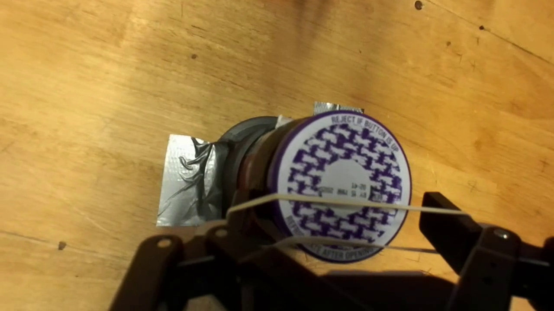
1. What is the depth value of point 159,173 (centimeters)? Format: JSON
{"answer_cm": 24.0}
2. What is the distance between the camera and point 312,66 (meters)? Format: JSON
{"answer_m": 0.277}
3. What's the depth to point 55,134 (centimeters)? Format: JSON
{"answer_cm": 22.3}
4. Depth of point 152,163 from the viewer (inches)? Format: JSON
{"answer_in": 9.4}
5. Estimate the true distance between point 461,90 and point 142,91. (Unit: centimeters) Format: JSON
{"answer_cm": 29.6}
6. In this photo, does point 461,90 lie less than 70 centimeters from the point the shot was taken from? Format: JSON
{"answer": true}
